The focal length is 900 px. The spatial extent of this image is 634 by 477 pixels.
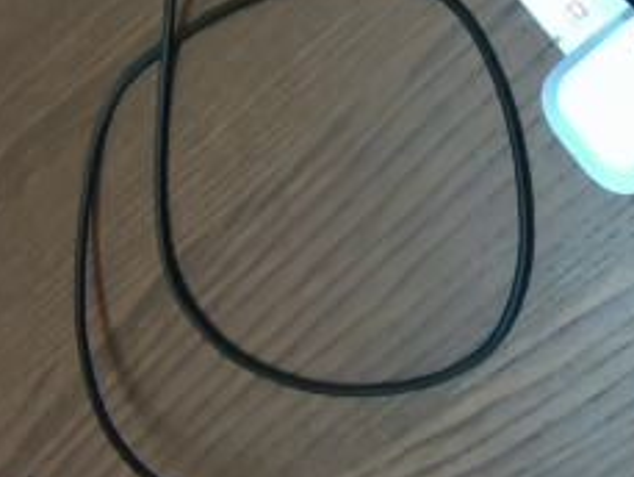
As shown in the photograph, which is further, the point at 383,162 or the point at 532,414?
the point at 383,162

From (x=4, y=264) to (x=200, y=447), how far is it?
141 millimetres

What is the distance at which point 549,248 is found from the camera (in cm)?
33.7

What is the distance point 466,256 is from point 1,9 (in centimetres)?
27.4

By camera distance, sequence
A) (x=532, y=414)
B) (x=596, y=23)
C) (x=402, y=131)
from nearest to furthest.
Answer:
(x=596, y=23) → (x=532, y=414) → (x=402, y=131)

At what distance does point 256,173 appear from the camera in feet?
1.32

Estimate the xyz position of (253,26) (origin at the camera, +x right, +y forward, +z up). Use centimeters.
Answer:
(-2.6, 40.1, 9.3)

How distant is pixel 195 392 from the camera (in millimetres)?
418

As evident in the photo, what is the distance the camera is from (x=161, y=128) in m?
0.42

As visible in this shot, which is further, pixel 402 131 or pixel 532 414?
pixel 402 131

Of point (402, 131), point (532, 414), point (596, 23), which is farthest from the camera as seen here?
point (402, 131)

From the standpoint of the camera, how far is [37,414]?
462 millimetres

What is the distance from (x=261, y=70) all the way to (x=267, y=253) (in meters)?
0.08

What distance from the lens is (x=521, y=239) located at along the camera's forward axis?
0.34m

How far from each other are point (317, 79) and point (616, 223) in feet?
0.46

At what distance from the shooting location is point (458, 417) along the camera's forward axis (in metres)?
0.36

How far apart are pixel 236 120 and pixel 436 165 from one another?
97 millimetres

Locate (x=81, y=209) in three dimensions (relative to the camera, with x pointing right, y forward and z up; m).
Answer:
(-0.108, 0.446, 0.014)

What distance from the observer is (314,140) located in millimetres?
387

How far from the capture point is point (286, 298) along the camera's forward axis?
15.52 inches

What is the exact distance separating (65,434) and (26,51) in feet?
0.61

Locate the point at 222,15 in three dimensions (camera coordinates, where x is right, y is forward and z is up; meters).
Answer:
(-0.040, 0.407, 0.099)
